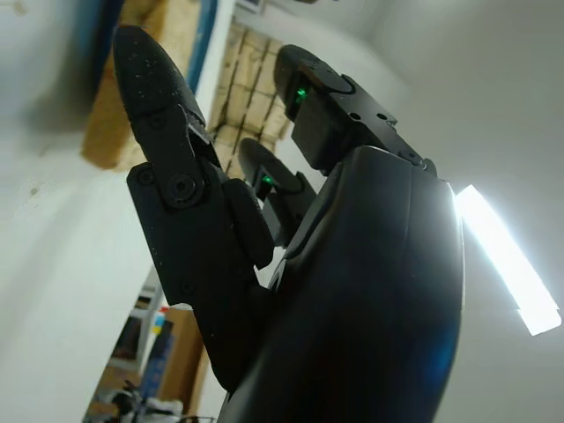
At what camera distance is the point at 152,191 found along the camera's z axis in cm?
7.2

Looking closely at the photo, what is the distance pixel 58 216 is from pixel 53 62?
0.265 feet

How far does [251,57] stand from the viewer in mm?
2695

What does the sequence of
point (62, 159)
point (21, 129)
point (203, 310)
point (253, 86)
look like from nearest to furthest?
point (203, 310)
point (21, 129)
point (62, 159)
point (253, 86)

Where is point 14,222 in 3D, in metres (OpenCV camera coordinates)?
(-0.109, 0.006, 0.109)

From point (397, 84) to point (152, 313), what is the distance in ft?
11.274

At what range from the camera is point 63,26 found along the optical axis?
3.74 inches

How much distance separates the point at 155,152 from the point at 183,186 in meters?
0.012

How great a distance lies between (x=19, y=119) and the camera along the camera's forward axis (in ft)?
0.306

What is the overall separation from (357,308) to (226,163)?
10.863 ft

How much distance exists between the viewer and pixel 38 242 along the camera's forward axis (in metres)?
0.132

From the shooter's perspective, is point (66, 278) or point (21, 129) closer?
point (21, 129)

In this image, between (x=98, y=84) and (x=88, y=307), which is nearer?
(x=98, y=84)

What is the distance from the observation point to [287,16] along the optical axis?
2714 mm

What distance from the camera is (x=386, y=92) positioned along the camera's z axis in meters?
3.203

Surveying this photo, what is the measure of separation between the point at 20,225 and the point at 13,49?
7.3 centimetres

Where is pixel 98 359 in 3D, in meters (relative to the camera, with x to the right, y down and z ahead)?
(-0.238, 0.204, 0.354)

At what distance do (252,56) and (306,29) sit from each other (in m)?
0.661

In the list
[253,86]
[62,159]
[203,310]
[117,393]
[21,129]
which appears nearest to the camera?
[203,310]

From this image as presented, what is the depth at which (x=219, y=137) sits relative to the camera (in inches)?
121.65

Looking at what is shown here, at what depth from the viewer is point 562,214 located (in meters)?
1.728

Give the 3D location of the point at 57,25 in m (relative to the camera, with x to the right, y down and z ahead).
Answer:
(-0.078, -0.066, 0.093)

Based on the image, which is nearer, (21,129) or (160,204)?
(160,204)
